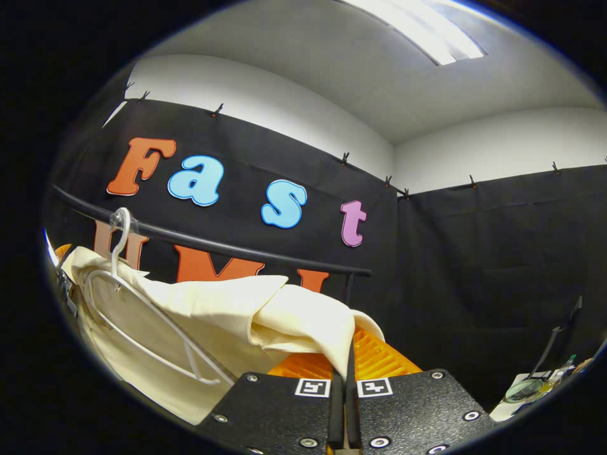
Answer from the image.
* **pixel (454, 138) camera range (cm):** 140.8
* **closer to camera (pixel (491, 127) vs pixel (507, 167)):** pixel (507, 167)
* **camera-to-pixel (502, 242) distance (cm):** 66.6
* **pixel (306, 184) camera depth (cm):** 100.6
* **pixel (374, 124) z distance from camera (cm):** 200.4
